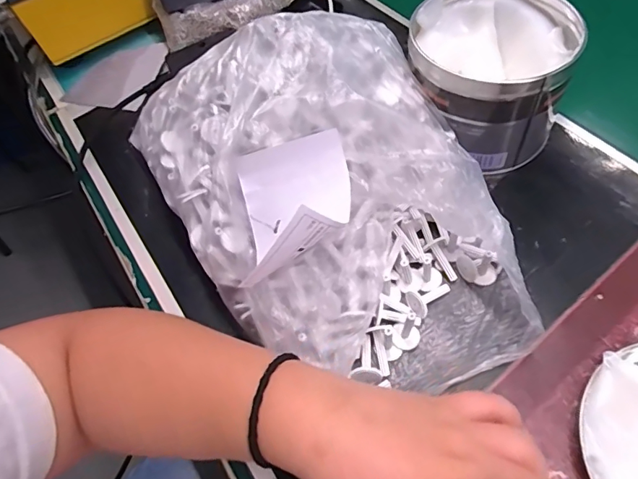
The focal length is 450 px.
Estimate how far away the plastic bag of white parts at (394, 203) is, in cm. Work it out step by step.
Endpoints: (228, 36), (446, 390)
Physical size ≈ 29.2 cm
Apparent size = sqrt((446 - 228)^2 + (390 - 36)^2) = 416 px
Depth = focal length * physical size / apparent size = 450 * 29.2 / 416 = 31.6 cm
